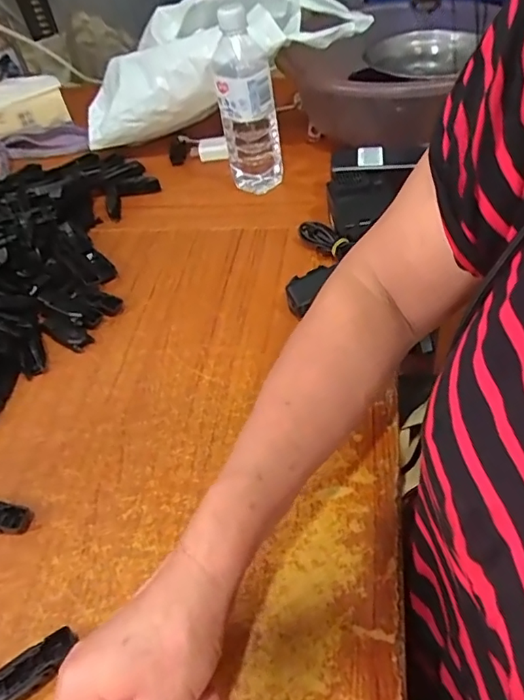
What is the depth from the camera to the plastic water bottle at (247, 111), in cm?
65.3
